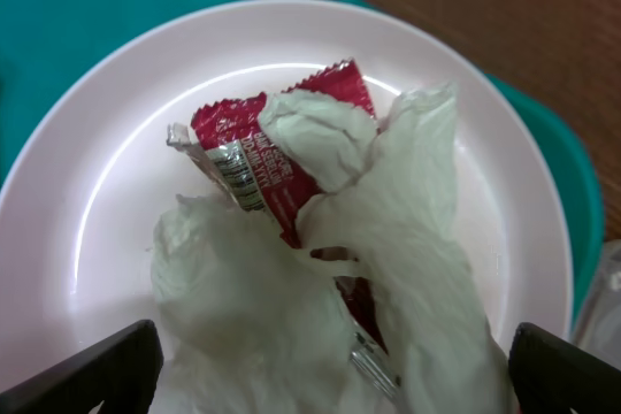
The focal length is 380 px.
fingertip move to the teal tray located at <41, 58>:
4 inches left, 3 inches up, 3 inches forward.
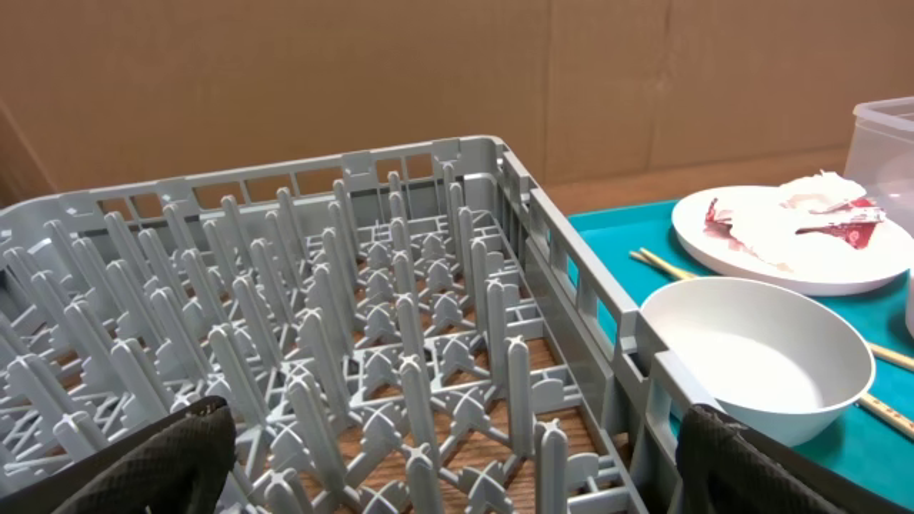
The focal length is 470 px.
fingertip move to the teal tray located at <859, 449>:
9 inches right, 5 inches down, 4 inches forward.
